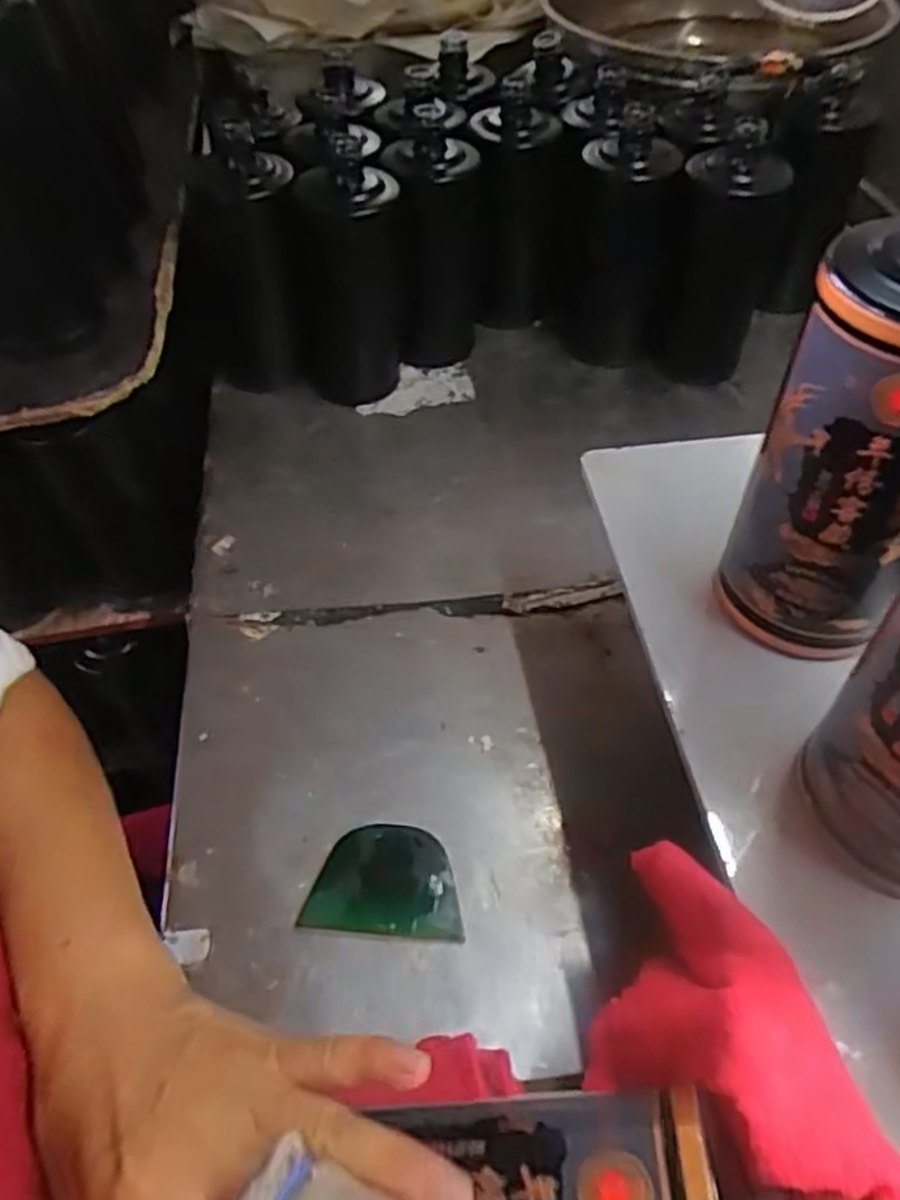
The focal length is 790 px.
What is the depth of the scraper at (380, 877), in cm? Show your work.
Endpoints: (295, 920), (462, 919)
Physical size ≈ 8.8 cm
Size in the image = √((462 − 295)² + (920 − 919)²) = 167 px
Depth = focal length × physical size ÷ size in the image = 790 × 8.8 ÷ 167 = 41.6 cm
